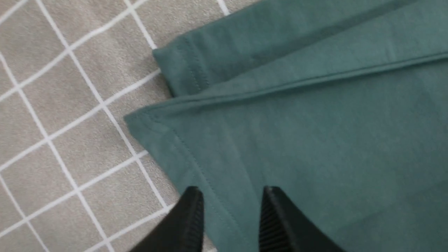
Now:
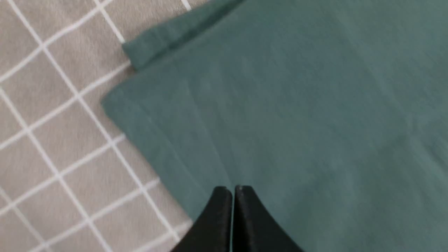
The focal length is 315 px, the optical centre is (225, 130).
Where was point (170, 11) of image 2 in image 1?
[206, 15]
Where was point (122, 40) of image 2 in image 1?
[153, 46]
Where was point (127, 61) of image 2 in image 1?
[157, 70]
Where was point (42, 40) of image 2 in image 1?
[69, 44]
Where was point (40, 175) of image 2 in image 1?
[58, 189]
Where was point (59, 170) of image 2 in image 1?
[78, 185]
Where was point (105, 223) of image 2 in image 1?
[125, 244]
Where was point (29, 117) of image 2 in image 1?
[51, 125]
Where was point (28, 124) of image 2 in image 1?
[49, 133]
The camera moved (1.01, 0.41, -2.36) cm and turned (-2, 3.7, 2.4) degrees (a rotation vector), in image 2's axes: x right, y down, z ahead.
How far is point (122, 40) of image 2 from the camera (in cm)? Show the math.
Same point in image 1: (153, 46)
Lens distortion: small
With the camera's turn undone = (153, 46) rotated by (2, -3.7, -2.4) degrees = (127, 36)
Disparity in x = 127 − 122 = 5 px, too small to triangulate
Estimated depth ≈ 20.7 cm
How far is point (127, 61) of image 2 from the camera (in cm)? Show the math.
Same point in image 1: (157, 70)
Lens distortion: small
With the camera's turn undone = (157, 70) rotated by (2, -3.7, -2.4) degrees = (132, 61)
Disparity in x = 132 − 127 = 5 px, too small to triangulate
Estimated depth ≈ 20.9 cm
